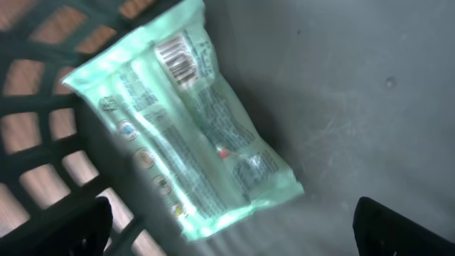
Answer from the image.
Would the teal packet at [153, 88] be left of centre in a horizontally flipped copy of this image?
No.

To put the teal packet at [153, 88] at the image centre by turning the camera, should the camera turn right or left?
Left.

